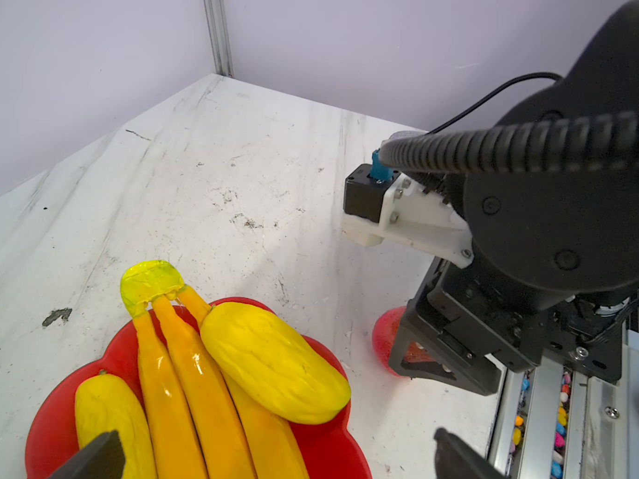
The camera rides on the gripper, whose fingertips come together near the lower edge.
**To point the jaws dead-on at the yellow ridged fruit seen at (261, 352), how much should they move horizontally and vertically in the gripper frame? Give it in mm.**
12 millimetres to the left / 62 millimetres down

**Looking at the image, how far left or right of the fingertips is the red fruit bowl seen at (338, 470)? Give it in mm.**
43 millimetres to the right

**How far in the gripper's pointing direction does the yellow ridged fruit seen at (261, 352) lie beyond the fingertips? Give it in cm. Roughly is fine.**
12 centimetres

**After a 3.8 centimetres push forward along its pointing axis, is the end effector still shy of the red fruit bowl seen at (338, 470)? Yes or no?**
yes

